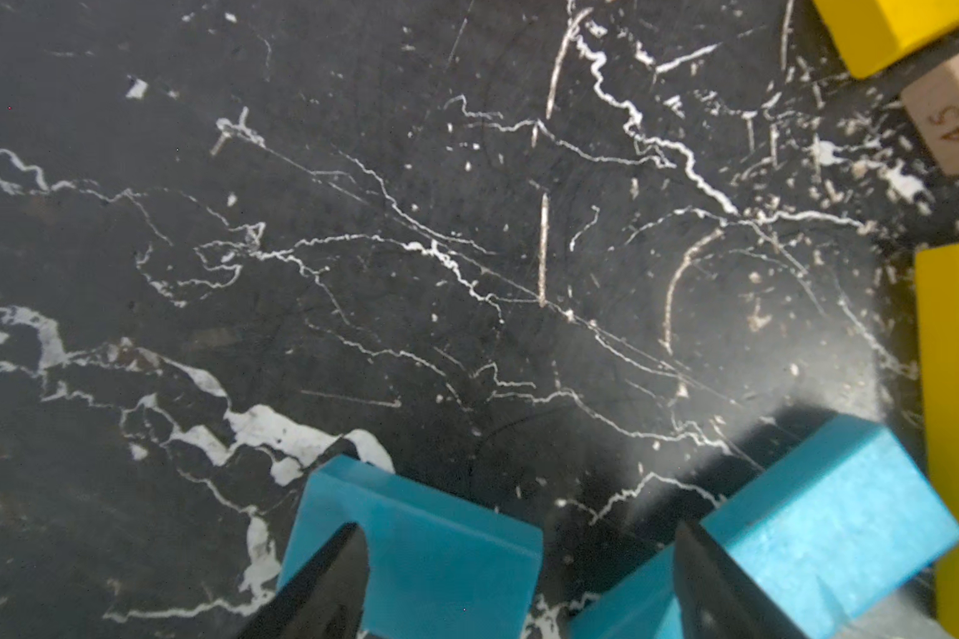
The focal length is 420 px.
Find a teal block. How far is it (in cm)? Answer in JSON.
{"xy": [454, 557], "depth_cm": 9.9}
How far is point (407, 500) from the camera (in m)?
0.103
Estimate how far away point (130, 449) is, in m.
0.118
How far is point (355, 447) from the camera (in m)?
0.115
